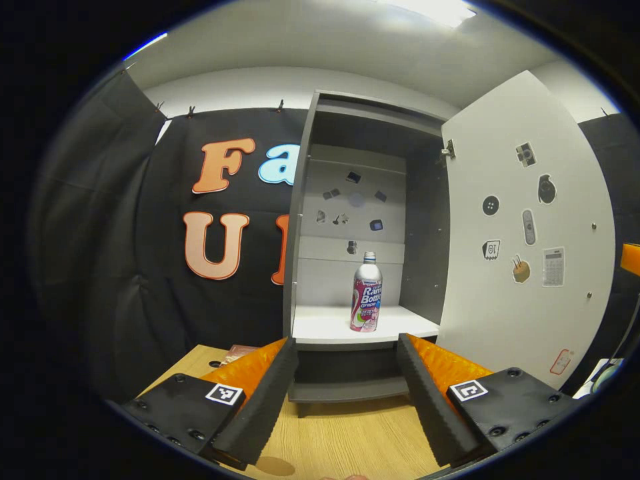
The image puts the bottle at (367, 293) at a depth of 432 millimeters.
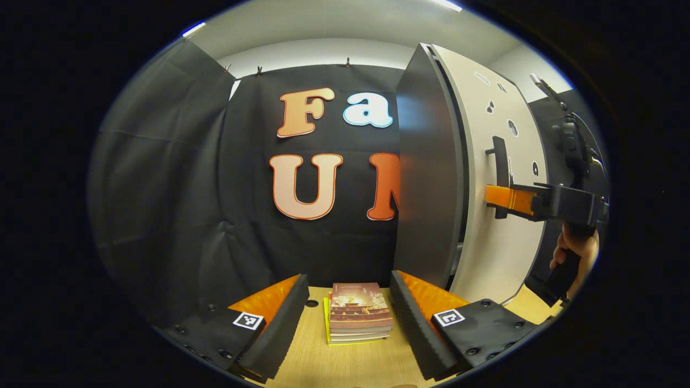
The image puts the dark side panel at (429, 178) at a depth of 390 millimeters.
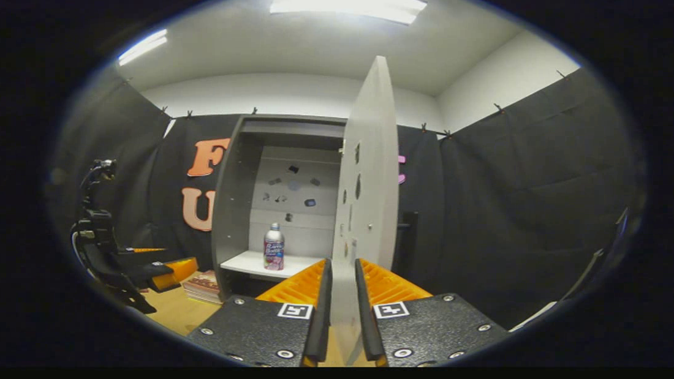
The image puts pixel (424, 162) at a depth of 1234 millimeters.
